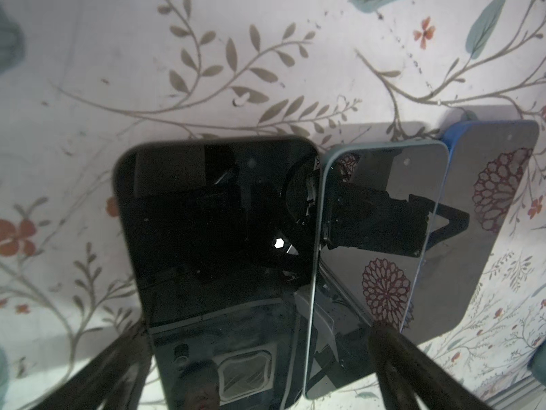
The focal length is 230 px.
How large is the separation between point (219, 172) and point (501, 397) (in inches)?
18.05

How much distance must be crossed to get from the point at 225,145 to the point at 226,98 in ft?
0.047

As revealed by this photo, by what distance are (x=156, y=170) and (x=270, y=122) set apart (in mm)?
41

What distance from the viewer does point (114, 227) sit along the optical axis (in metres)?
0.075

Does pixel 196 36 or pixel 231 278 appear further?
pixel 231 278

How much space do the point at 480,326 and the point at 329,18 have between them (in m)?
0.257

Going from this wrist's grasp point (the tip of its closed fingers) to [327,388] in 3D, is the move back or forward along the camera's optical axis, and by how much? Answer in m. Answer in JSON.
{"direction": "forward", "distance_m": 0.041}

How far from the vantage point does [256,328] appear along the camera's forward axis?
4.06 inches

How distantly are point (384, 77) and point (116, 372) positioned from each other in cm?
13.7

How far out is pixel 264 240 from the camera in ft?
0.301

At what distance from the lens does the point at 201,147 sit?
76mm

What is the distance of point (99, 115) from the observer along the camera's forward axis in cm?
6.5

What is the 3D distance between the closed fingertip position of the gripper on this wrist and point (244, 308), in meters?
0.013

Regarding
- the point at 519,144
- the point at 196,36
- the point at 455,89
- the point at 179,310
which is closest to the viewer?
the point at 196,36

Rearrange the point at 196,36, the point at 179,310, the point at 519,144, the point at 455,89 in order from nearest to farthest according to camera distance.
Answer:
the point at 196,36
the point at 179,310
the point at 455,89
the point at 519,144

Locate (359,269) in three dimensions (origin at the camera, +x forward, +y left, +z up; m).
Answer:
(0.113, -0.042, -0.030)

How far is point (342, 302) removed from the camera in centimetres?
11.6

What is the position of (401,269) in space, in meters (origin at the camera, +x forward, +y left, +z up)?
(0.124, -0.068, -0.032)

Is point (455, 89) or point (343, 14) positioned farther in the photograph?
point (455, 89)

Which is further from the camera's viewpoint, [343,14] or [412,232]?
[412,232]

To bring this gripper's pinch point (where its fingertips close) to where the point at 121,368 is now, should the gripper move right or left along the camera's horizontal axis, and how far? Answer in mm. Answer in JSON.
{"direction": "left", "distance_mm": 46}

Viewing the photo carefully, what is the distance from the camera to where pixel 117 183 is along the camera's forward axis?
7.0 cm

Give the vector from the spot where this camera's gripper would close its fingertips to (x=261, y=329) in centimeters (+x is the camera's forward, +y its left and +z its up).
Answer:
(0.9, 0.3, -0.3)

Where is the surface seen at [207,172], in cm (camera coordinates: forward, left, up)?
(7.8, 2.3, 1.1)

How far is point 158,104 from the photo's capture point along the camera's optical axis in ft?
0.227

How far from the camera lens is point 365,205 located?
103 mm

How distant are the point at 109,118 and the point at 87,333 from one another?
0.074 metres
